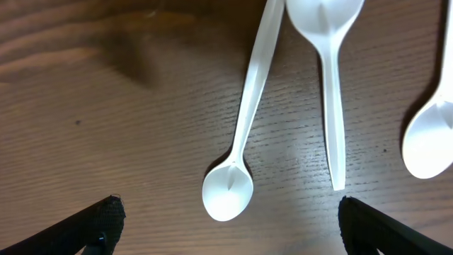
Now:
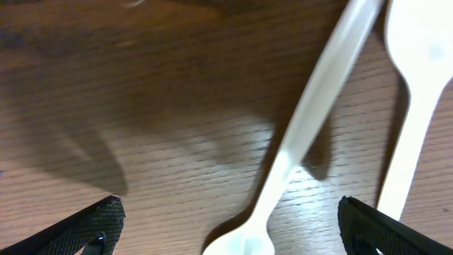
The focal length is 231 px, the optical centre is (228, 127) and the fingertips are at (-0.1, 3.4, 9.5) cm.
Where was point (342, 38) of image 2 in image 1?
[267, 24]
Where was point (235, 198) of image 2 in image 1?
[221, 139]
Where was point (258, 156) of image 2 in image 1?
[231, 106]
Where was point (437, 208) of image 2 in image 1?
[378, 149]
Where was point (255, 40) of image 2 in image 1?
[218, 29]
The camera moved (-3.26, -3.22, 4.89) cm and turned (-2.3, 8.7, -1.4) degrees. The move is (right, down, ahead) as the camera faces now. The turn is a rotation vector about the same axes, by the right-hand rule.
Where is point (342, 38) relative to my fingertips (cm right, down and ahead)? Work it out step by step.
Match in image 1: (267, 24)
Lens distortion: small
With the camera's turn undone = (267, 24) rotated by (2.3, -8.7, 1.4) degrees = (235, 15)
Disparity in x = 235 − 342 = -107 px
Pixels from centre = 235 − 228 = 7 px
Depth = (focal length × move right − pixels from centre × move ahead) / disparity = (231 × (-3.26) − 7 × 4.89) / (-107) = (-753.06 − 34.23) / (-107) = -787.29 / (-107) = 7.4 cm
Right of the camera = (x − centre x) × depth / focal length = (342 − 228) × 7.4 / 231 = 3.7 cm
Down from the camera = (y − centre y) × depth / focal length = (38 − 127) × 7.4 / 231 = -2.9 cm
Offset = (right, down, depth) − fingertips = (3.7, -2.9, 7.4) − (-0.1, 3.4, 9.5) = (3.8, -6.3, -2.1) cm
Is that point where the fingertips would close? no
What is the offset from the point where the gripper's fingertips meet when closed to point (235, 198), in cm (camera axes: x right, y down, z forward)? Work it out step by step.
Match in image 1: (221, 139)
Lens distortion: small
With the camera's turn undone = (221, 139) rotated by (2.3, -8.7, 1.4) degrees = (185, 129)
Disparity in y = 129 − 198 = -69 px
Pixels from centre = 129 − 127 = 2 px
Depth = (focal length × move down − pixels from centre × move ahead) / disparity = (231 × (-3.22) − 2 × 4.89) / (-69) = (-743.82 − 9.78) / (-69) = -753.6 / (-69) = 10.9 cm
Right of the camera = (x − centre x) × depth / focal length = (235 − 228) × 10.9 / 231 = 0.3 cm
Down from the camera = (y − centre y) × depth / focal length = (198 − 127) × 10.9 / 231 = 3.4 cm
Offset = (right, down, depth) − fingertips = (0.3, 3.4, 10.9) − (-0.1, 3.4, 9.5) = (0.4, 0.0, 1.4) cm
Is that point where the fingertips would close? maybe
